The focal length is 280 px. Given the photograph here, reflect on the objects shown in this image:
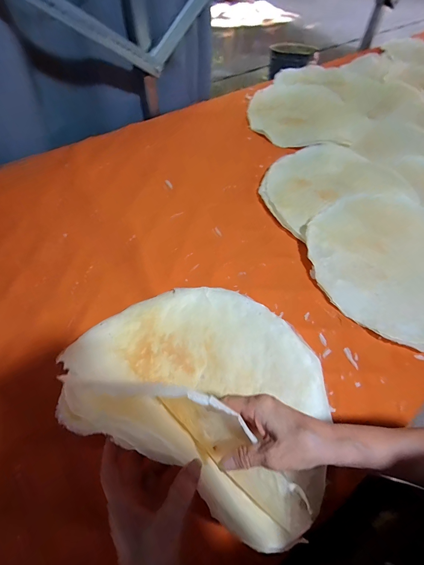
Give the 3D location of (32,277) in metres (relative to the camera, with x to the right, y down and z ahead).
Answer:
(-0.359, -0.011, 0.561)

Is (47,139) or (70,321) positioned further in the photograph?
(47,139)

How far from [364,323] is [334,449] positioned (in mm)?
320

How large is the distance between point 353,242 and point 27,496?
703 mm

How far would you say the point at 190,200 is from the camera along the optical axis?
0.699m

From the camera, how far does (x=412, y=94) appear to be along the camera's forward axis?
39.49 inches

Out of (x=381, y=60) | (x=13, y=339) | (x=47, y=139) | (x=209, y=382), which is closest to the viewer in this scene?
(x=209, y=382)

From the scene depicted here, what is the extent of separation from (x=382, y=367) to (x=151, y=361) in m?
0.386

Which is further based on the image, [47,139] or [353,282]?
[47,139]

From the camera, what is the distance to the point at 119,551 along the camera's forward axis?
223 mm

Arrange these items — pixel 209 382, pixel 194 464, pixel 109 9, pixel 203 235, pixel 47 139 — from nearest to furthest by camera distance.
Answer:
pixel 194 464
pixel 209 382
pixel 203 235
pixel 109 9
pixel 47 139

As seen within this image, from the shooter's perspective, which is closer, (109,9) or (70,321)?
(70,321)

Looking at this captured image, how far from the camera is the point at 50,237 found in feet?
1.994

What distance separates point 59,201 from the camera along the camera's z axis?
65.8 cm

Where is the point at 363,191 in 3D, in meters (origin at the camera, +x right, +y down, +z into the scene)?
(0.394, -0.238, 0.727)

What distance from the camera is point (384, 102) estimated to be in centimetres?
101.6

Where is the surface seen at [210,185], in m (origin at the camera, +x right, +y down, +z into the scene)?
(-0.003, -0.255, 0.736)

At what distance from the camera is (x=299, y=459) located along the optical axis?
250mm

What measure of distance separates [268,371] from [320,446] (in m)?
0.194

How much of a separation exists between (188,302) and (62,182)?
1.519 feet

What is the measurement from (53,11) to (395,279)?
925 mm

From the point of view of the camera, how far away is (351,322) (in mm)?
517

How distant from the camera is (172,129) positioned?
0.855m
